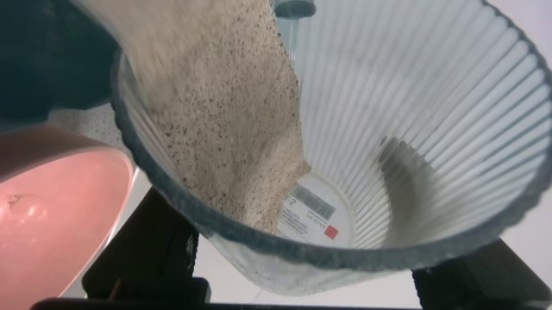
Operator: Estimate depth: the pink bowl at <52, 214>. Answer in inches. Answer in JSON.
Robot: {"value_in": 7.1}
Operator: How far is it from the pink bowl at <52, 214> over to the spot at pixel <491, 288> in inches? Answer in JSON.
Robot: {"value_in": 8.9}
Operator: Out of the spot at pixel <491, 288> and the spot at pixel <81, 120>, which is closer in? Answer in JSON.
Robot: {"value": "spot at pixel <491, 288>"}
